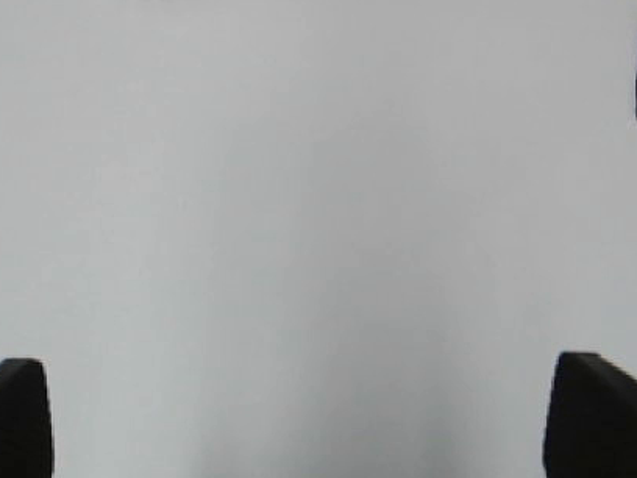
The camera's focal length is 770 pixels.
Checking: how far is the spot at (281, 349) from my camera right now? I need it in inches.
Depth: 13.4 inches.
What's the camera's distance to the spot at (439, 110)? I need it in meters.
Depth: 0.387 meters.
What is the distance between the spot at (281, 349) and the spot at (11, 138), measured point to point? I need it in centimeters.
Looks like 16.5 centimeters.
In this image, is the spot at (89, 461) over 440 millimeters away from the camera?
No.
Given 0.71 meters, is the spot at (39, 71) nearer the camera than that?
Yes.
